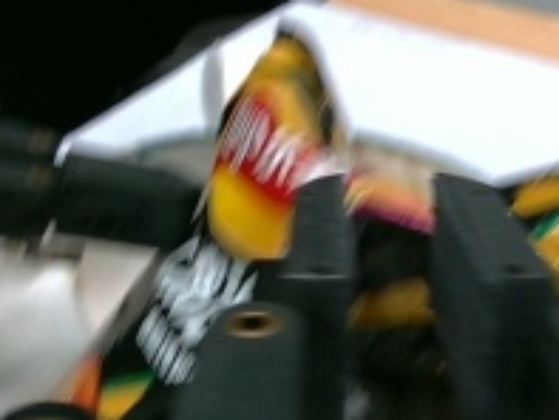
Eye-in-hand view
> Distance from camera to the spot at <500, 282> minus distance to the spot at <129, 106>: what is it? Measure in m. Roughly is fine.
Looks like -0.37 m.
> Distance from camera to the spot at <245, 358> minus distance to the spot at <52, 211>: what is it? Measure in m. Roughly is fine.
Looks like -0.11 m.
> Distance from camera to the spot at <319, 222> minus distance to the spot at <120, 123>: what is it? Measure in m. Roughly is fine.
Looks like -0.33 m.
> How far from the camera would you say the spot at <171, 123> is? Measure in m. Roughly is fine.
Around 0.41 m.
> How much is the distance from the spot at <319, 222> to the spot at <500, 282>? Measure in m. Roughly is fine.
That's roughly 0.03 m.
